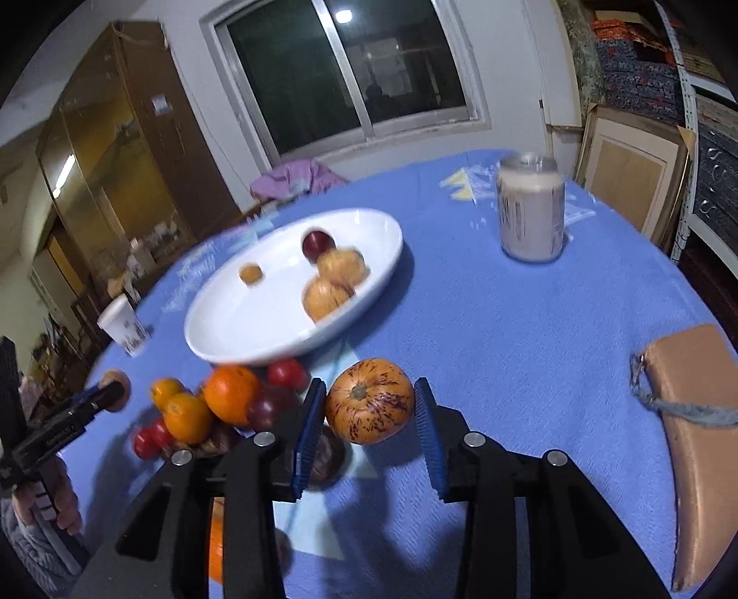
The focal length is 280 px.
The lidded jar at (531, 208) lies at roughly 0.192 metres from the camera.
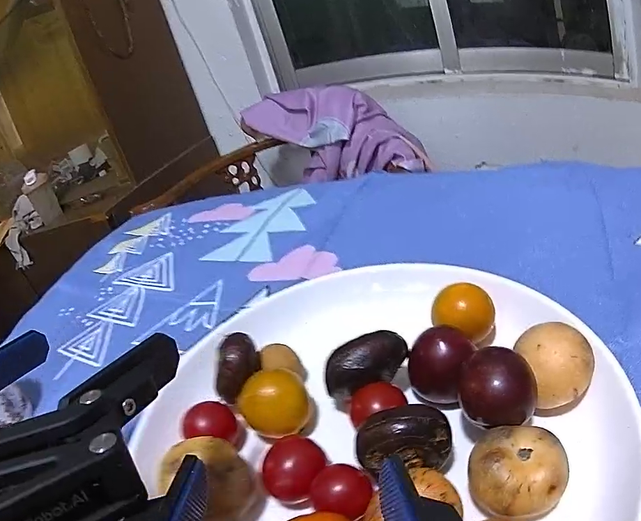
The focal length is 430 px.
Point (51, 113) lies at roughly 1.123 metres from the camera.
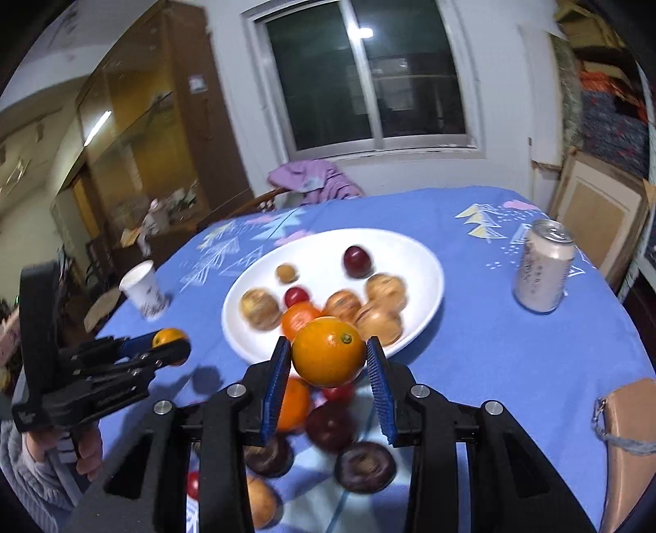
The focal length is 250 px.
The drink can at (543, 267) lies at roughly 0.183 metres from the camera.
